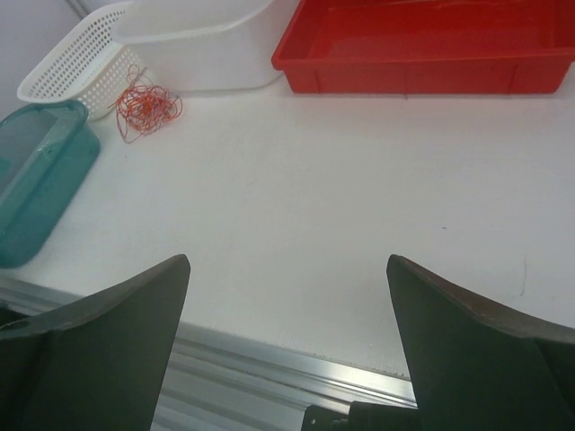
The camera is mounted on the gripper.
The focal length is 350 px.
What's the camera depth reading for pixel 243,369?
1) 195.5 cm 2) 41.8 cm 3) 90.4 cm
=> 2) 41.8 cm
What's the camera depth reading for pixel 82,265?
1) 104.9 cm 2) 31.3 cm 3) 57.3 cm
=> 3) 57.3 cm
What's the camera depth reading for pixel 110,373?
1) 3.0 cm 2) 5.0 cm 3) 8.2 cm 4) 13.5 cm
=> 3) 8.2 cm
